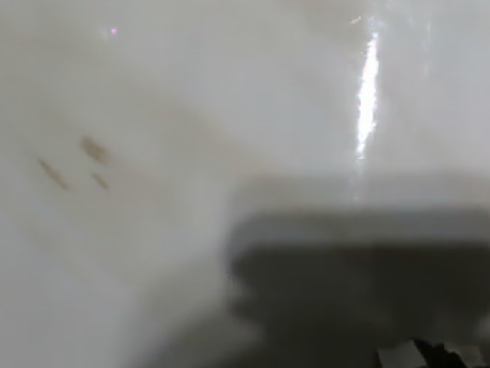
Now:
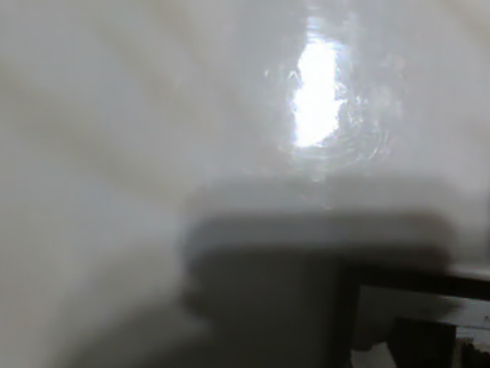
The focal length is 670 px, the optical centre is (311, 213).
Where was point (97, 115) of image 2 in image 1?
[292, 161]
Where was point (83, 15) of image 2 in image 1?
[277, 63]
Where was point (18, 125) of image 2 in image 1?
[216, 176]
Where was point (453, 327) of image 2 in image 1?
out of view
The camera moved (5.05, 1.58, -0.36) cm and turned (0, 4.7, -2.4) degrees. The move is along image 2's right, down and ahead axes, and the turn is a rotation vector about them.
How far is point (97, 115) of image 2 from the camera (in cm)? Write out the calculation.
Match in image 1: (292, 161)
Lens distortion: small
Corrected for the turn = (292, 161) rotated by (0, -4.7, 2.4) degrees = (239, 159)
Shift in x = 239 − 97 = 142 px
Pixels from centre = 239 − 311 = -72 px
Depth = (focal length × move right − pixels from centre × move ahead) ÷ shift = (670 × 5.05 − (-72) × (-0.36)) ÷ 142 = (3383.5 − 25.92) ÷ 142 = 3357.58 ÷ 142 = 23.6 cm
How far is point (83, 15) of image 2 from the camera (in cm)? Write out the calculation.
Match in image 1: (277, 63)
Lens distortion: small
Corrected for the turn = (277, 63) rotated by (0, -4.7, 2.4) degrees = (228, 59)
Shift in x = 228 − 83 = 145 px
Pixels from centre = 228 − 311 = -83 px
Depth = (focal length × move right − pixels from centre × move ahead) ÷ shift = (670 × 5.05 − (-83) × (-0.36)) ÷ 145 = (3383.5 − 29.88) ÷ 145 = 3353.62 ÷ 145 = 23.1 cm
